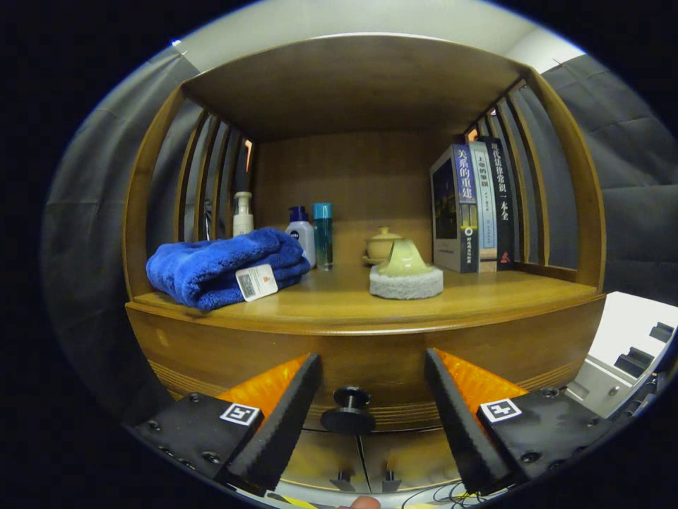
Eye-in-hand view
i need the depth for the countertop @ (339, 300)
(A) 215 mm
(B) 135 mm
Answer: A
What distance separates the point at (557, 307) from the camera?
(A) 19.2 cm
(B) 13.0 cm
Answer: B
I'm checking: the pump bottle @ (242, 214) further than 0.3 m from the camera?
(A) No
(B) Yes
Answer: B
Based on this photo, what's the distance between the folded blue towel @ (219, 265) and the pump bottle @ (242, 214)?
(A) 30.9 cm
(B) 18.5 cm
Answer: A
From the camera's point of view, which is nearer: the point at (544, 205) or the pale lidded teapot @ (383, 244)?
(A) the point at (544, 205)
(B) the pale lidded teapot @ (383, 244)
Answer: A
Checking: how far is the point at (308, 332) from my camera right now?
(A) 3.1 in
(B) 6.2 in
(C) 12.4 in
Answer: B
